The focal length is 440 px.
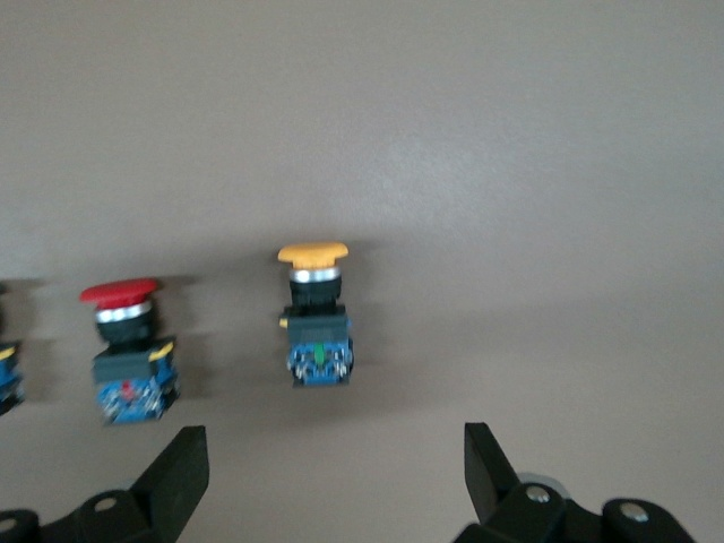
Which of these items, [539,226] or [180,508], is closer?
[180,508]

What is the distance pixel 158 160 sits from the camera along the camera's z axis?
260mm

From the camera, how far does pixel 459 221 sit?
0.27 meters

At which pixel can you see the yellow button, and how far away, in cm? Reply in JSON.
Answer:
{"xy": [317, 322], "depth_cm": 24.6}

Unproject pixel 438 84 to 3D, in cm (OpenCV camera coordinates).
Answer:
(4.4, -11.2, 25.9)

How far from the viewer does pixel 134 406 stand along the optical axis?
9.82 inches

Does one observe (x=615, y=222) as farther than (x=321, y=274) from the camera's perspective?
Yes

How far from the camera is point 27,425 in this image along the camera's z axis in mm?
278

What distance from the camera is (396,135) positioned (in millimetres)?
262

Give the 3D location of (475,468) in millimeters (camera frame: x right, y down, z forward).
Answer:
(34, 60, 133)

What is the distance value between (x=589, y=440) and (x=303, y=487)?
0.632 ft

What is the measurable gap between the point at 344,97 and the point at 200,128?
0.09 metres

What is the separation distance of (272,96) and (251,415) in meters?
0.20

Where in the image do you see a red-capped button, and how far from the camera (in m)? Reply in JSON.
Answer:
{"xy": [127, 351], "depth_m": 0.250}

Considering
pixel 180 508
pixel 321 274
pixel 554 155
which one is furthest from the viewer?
pixel 554 155

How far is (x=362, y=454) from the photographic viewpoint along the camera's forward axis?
28.6 cm

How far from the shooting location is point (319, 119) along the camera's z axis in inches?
10.21

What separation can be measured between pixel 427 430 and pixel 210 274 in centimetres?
17.0

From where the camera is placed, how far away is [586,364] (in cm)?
28.3
